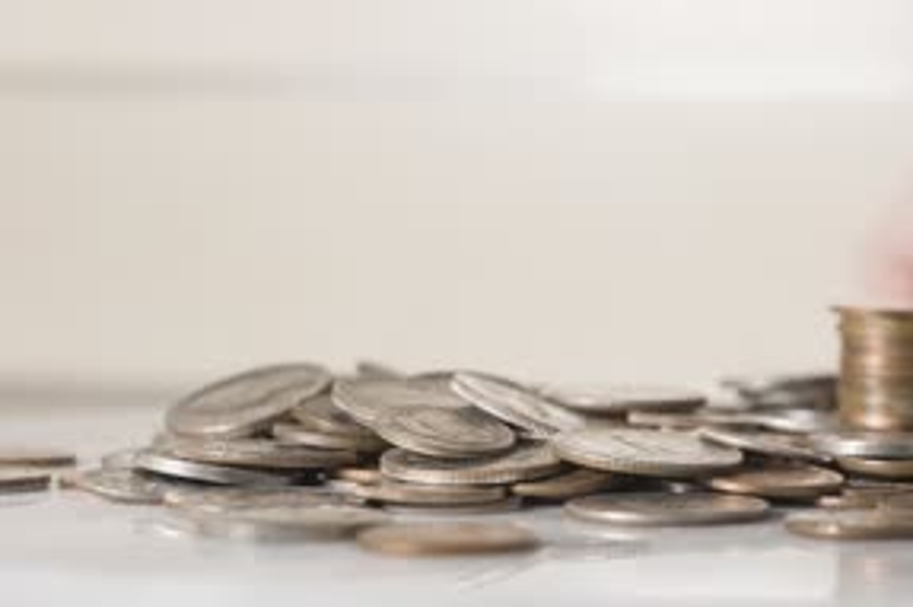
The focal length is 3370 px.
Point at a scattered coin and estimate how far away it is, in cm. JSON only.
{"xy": [669, 510], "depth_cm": 40.5}
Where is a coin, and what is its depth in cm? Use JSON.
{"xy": [284, 522], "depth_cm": 38.2}
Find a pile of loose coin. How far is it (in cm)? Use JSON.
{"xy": [593, 468], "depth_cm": 42.2}
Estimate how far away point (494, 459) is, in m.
0.43
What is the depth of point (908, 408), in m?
0.49
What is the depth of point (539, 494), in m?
0.42
